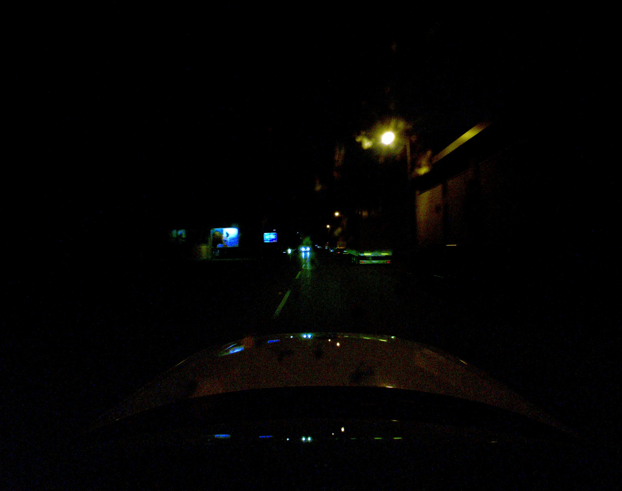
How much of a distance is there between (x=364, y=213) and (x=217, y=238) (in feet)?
87.9

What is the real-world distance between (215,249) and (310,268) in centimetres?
2421

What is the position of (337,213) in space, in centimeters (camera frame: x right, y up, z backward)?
(584, 774, -6037)

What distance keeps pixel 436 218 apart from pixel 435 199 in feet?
5.08

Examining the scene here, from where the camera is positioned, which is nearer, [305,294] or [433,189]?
[305,294]

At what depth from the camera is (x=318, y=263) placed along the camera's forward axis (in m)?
20.1

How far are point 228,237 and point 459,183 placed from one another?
2698 centimetres

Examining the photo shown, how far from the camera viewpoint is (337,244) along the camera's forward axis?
32621mm

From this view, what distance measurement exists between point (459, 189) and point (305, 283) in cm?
1282

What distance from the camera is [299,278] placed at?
10898mm

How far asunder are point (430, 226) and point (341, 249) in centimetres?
1742

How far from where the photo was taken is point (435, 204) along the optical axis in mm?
18551

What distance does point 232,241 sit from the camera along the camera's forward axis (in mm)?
31549

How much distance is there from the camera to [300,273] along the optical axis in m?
12.9

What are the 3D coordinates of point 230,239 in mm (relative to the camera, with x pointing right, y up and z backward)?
(-11558, 584, -31537)

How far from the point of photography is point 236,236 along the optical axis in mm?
31580

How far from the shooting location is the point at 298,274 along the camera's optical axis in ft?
41.2

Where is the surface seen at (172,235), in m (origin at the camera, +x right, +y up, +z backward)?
(-15.06, 0.93, -24.54)

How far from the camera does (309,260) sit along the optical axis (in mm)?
24438
